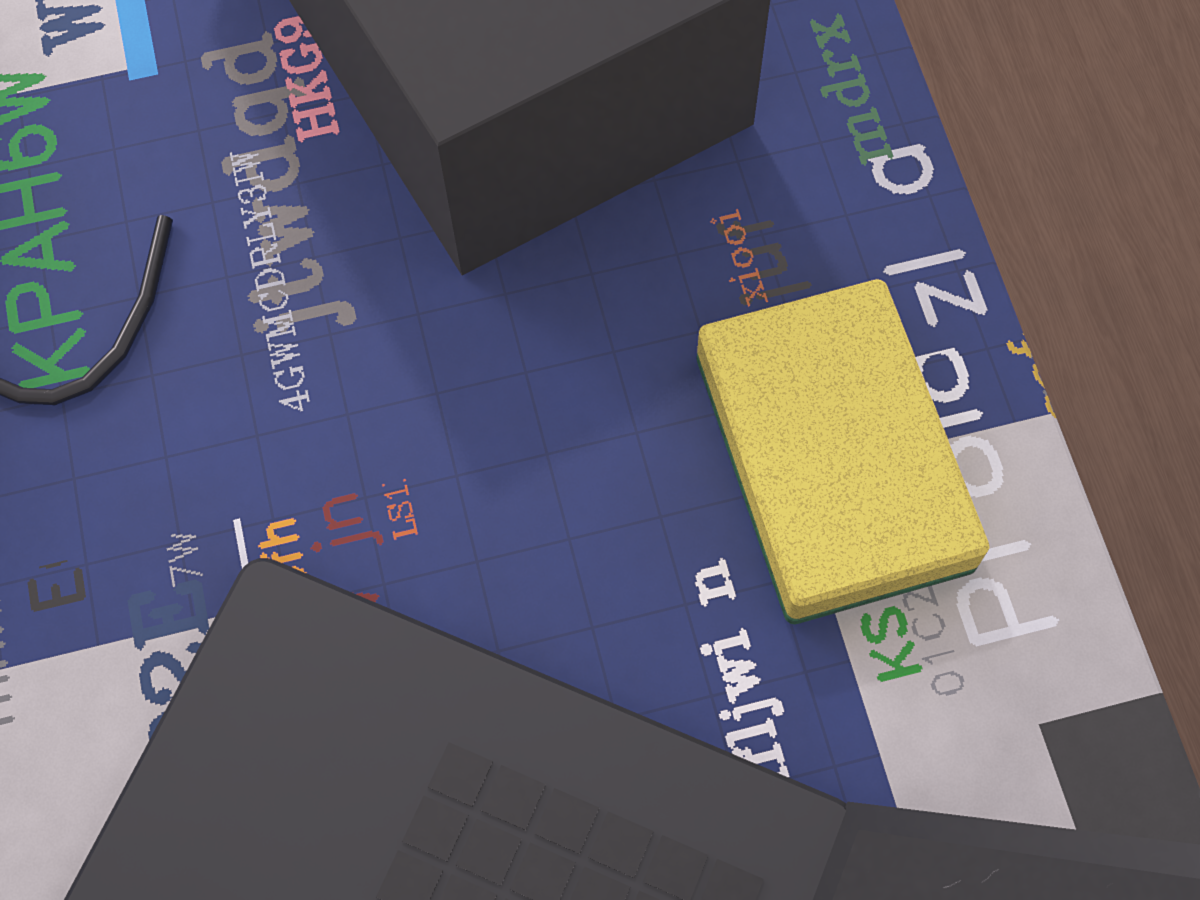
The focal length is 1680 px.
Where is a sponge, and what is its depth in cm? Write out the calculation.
Position in the image: (839, 451)
Endpoints: (791, 302), (892, 596)
Span in pixels = √((892 − 791)² + (596 − 302)²) = 311 px
Real span ≈ 11.0 cm
Distance = focal length × real span ÷ span in pixels = 1680 × 11.0 ÷ 311 = 59.4 cm
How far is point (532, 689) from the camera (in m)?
0.559
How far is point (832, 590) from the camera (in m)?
0.557
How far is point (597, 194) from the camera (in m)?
0.633
